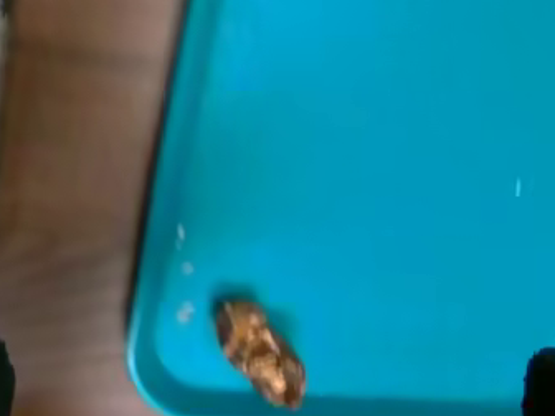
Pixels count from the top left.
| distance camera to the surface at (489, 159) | 30.9 cm |
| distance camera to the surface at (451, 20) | 27.7 cm |
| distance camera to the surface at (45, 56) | 23.2 cm |
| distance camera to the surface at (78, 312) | 27.1 cm |
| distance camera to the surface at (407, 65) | 27.7 cm |
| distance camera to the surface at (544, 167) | 32.2 cm |
